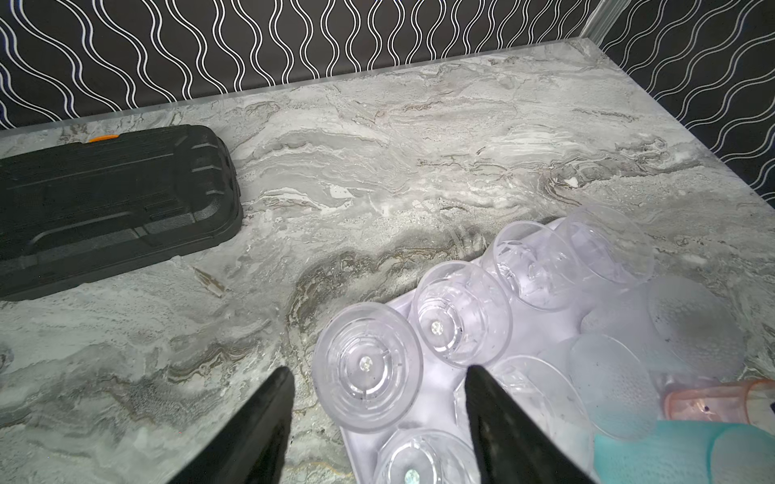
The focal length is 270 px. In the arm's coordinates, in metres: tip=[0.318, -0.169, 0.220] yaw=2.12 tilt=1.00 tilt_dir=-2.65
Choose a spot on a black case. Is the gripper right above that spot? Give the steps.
Black case: at (111, 205)
Going straight down, the gripper lands at: (363, 392)
Offset right in the image ≈ -0.260 m
Offset up in the image ≈ 0.151 m
Image right, in the arm's axes = (cos(yaw), sin(yaw)) = (cos(2.12), sin(2.12)) = (-0.522, 0.853)
Image up, in the arm's axes = (-sin(yaw), cos(yaw)) = (-0.853, -0.522)
Move = offset right × image right + offset up × image up = -0.260 × (-0.522, 0.853) + 0.151 × (-0.853, -0.522) = (0.007, -0.301) m
Goal = tip + move = (0.318, -0.169) + (0.007, -0.301) = (0.325, -0.470) m
Distance to move = √(0.007² + (-0.301)²) = 0.301 m
Lined up (within 0.02 m)? 0.301 ≥ 0.02, so no
